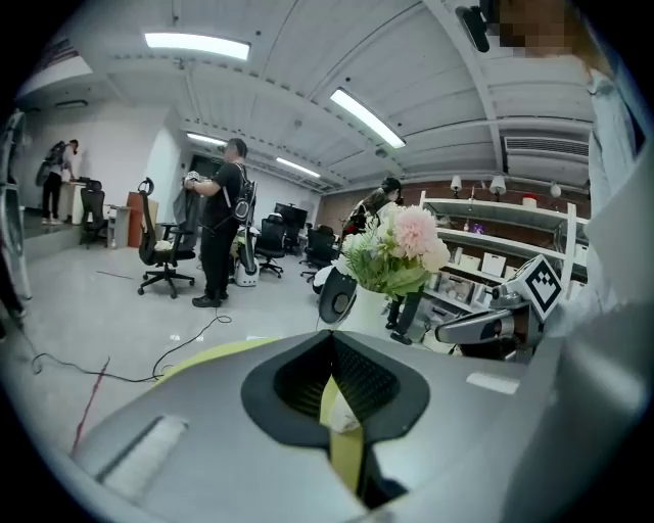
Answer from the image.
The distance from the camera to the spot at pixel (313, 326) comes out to 1.53 m.
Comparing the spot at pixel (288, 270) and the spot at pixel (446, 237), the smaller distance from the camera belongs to the spot at pixel (446, 237).
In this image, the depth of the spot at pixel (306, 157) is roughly 3.61 m.
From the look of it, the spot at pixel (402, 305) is 1.92 m from the camera.
